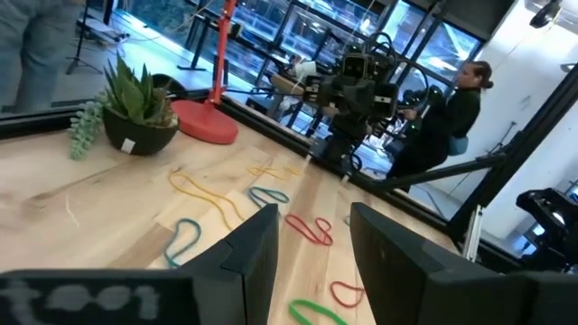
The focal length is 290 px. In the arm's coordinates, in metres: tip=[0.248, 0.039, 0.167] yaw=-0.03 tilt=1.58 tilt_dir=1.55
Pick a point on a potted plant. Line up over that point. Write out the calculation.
Potted plant: at (139, 117)
Going straight down, the gripper lands: below the picture
Offset right in the picture ≈ -0.180 m
Offset up in the picture ≈ 0.279 m
Picture right, in the arm's axes = (cos(yaw), sin(yaw)) = (cos(-0.03), sin(-0.03)) = (1.000, -0.030)
Picture up, in the arm's axes = (-sin(yaw), cos(yaw)) = (0.030, 1.000)
Move = offset right × picture right + offset up × picture up = -0.180 × (1.000, -0.030) + 0.279 × (0.030, 1.000) = (-0.172, 0.284) m
Target = tip + move = (0.248, 0.039) + (-0.172, 0.284) = (0.076, 0.323) m
Length of the move = √((-0.172)² + 0.284²) = 0.332 m
Already lined up (within 0.02 m)? 0.332 ≥ 0.02, so no
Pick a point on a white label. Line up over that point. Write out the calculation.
White label: at (127, 147)
Going straight down, the gripper lands: below the picture
Offset right in the picture ≈ -0.188 m
Offset up in the picture ≈ 0.291 m
Picture right, in the arm's axes = (cos(yaw), sin(yaw)) = (cos(-0.03), sin(-0.03)) = (1.000, -0.030)
Picture up, in the arm's axes = (-sin(yaw), cos(yaw)) = (0.030, 1.000)
Move = offset right × picture right + offset up × picture up = -0.188 × (1.000, -0.030) + 0.291 × (0.030, 1.000) = (-0.179, 0.297) m
Target = tip + move = (0.248, 0.039) + (-0.179, 0.297) = (0.069, 0.336) m
Length of the move = √((-0.179)² + 0.297²) = 0.347 m
Already lined up (within 0.02 m)? 0.347 ≥ 0.02, so no
